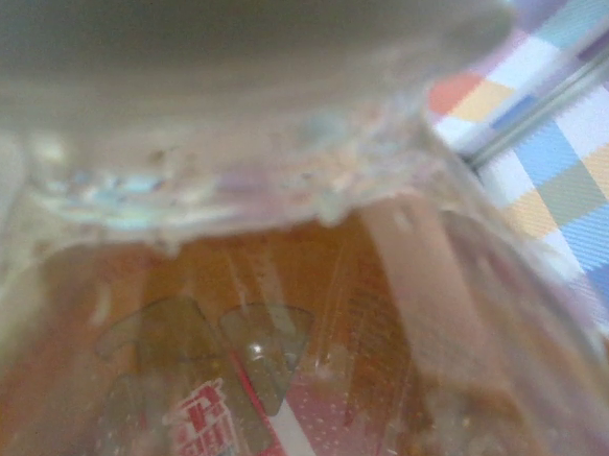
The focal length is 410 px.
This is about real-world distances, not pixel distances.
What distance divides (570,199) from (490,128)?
0.196 meters

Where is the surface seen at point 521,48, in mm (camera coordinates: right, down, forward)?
(334, -276, 635)

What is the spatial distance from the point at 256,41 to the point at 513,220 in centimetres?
76.1

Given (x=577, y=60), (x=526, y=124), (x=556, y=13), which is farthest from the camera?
(x=526, y=124)

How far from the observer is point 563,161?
74.8 cm

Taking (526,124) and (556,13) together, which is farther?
(526,124)

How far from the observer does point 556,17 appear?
596mm

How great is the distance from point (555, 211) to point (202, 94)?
74.9cm

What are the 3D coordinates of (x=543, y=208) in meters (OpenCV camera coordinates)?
(0.445, -0.037, 0.775)

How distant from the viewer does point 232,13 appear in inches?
7.55

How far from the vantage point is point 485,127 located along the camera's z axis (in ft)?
2.658

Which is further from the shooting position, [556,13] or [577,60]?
[577,60]

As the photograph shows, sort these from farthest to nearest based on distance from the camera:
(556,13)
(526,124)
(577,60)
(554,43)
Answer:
1. (526,124)
2. (577,60)
3. (554,43)
4. (556,13)

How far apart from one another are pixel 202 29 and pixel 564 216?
2.484 ft

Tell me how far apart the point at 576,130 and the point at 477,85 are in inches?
8.12

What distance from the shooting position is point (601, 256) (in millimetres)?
694

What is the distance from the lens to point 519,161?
0.817m

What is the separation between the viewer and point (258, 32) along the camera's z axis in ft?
0.669

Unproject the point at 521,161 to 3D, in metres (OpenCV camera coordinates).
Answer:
(0.425, -0.131, 0.813)

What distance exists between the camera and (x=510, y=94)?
0.733 m

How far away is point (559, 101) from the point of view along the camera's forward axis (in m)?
0.737

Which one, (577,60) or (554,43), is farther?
(577,60)
